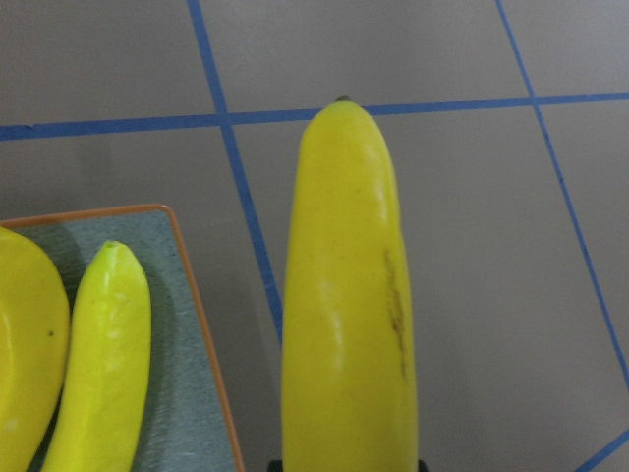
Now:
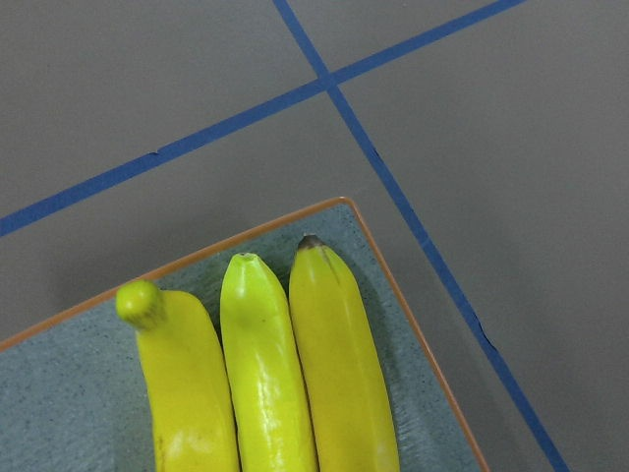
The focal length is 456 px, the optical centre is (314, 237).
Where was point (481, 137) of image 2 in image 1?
hidden
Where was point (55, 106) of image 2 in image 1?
out of view
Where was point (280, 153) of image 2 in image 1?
[156, 166]
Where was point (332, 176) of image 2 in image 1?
[200, 201]
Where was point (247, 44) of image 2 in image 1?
[158, 63]
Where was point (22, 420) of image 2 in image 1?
out of view
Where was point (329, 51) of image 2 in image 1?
[234, 94]
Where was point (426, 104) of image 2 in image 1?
hidden
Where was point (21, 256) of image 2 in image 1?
out of view
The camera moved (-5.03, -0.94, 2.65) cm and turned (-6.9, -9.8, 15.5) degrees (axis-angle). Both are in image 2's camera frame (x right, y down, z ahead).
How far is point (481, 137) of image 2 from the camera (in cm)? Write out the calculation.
In image 1: hidden, so can't triangulate
Estimated depth ≈ 36.4 cm
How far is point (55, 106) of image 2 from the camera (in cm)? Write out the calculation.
In image 1: out of view, so can't triangulate
Estimated depth ≈ 28.6 cm
